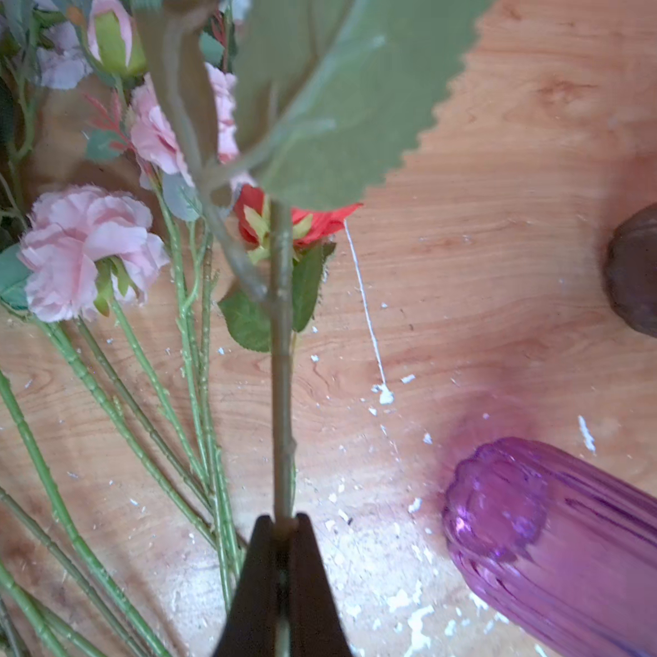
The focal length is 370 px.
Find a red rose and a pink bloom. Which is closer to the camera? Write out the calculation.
Red rose: pixel (309, 228), depth: about 22.1 cm
Pink bloom: pixel (90, 223), depth: about 18.5 cm
Comparison: 18.5 < 22.1
Closer to the camera: pink bloom
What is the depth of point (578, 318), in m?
0.301
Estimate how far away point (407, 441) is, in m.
0.269
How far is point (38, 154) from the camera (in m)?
0.233
